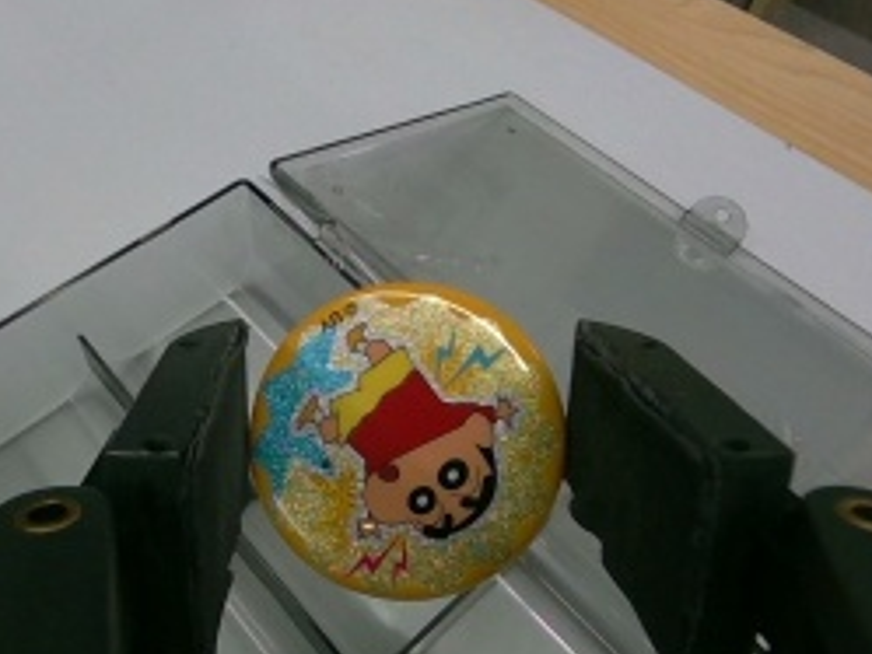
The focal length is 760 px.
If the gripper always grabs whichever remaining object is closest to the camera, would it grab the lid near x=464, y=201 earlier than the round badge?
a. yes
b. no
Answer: b
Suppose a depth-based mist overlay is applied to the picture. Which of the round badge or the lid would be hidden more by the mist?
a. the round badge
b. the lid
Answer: b
